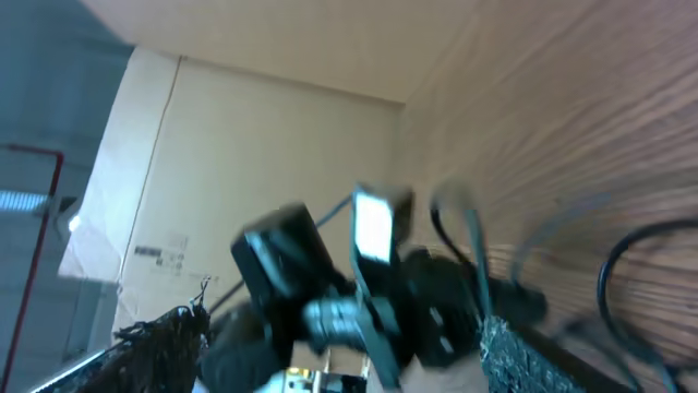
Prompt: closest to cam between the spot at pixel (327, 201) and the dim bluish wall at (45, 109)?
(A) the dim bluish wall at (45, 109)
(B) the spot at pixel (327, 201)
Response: (B) the spot at pixel (327, 201)

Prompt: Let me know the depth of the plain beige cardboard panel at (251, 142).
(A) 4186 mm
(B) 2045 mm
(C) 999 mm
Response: (C) 999 mm

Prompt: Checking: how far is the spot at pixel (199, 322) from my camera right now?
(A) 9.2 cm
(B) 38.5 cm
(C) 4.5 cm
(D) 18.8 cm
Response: (A) 9.2 cm

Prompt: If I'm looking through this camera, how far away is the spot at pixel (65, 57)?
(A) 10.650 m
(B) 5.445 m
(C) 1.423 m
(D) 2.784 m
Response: (D) 2.784 m

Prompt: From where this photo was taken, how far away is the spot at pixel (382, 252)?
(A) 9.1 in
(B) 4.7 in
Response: (A) 9.1 in

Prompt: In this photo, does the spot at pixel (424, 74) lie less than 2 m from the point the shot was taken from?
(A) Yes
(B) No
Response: (A) Yes

